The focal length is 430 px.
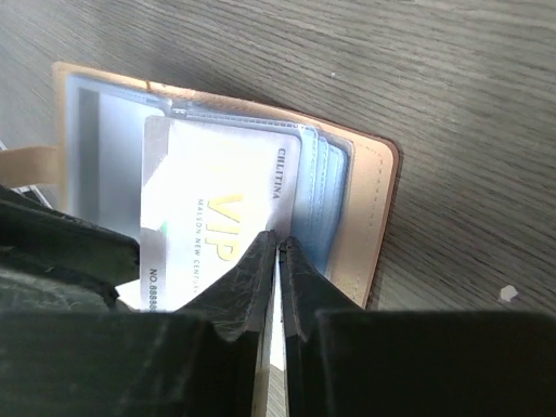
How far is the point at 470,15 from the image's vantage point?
94 millimetres

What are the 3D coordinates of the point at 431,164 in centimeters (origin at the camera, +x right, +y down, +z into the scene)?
(4.1, -1.2, 11.2)

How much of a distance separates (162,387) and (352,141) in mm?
106

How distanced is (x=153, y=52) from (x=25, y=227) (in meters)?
0.10

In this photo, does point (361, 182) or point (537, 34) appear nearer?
point (537, 34)

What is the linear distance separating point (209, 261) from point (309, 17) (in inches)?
3.50

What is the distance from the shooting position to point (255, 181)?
0.466 feet

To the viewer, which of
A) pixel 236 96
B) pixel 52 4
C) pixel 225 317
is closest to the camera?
pixel 225 317

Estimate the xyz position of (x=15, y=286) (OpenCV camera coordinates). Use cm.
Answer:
(-8.1, 2.4, 13.2)

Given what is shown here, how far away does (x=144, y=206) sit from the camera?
0.15m

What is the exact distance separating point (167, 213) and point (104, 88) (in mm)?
58

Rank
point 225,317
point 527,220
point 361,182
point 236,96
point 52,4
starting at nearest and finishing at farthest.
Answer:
point 225,317 < point 527,220 < point 361,182 < point 236,96 < point 52,4

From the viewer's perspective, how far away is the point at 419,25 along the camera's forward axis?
0.10m

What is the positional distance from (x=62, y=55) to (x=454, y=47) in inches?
10.94

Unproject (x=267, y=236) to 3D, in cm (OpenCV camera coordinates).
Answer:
(-0.4, 0.9, 13.9)

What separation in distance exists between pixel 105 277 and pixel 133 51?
4.68 inches

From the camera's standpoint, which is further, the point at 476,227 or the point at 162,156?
the point at 162,156

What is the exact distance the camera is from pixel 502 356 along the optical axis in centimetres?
3.2

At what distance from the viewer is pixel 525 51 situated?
0.289ft

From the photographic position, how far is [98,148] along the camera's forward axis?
0.18 m

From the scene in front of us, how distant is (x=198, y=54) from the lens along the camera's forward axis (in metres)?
0.17

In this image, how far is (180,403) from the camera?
3.1 centimetres

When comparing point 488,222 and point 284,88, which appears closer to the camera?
point 488,222
